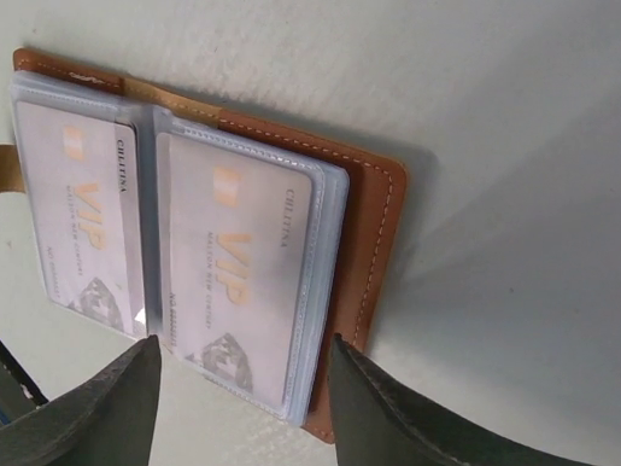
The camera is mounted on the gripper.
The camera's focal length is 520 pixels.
Operator: Please find the distance between the whitish VIP credit card seen at (78, 150) and the gripper's fingertips.
Robot: 8.9 centimeters
Operator: How much do the fingers need to go left or right to get in line with the brown leather seen at (376, 174)?
Robot: Right by 3.4 centimeters
Operator: Robot, how far forward along the gripper's pointing direction is the brown leather seen at (376, 174) from your fingertips?
Robot: 2.3 centimeters
